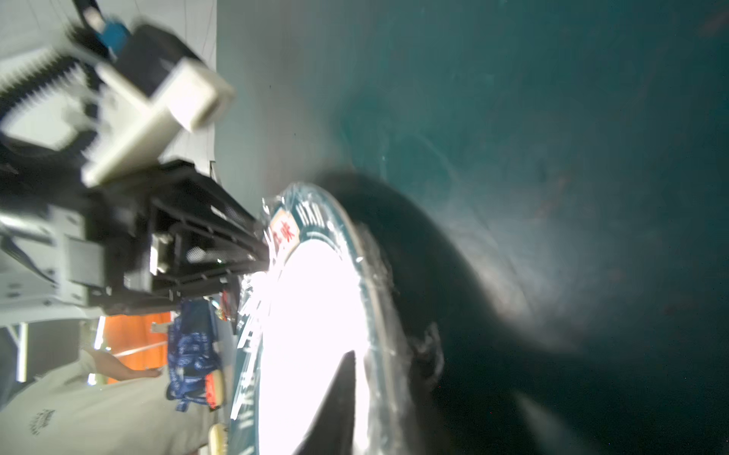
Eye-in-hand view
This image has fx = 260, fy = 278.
[request] How far to the left or right of where the gripper is pointing is the plastic wrap at (307,220)? In m, please.
[reply] 0.036 metres left
[request] How much more forward travel do the fingers need to be level with the plastic wrap at (307,220)? In m, please.
[reply] 0.060 metres
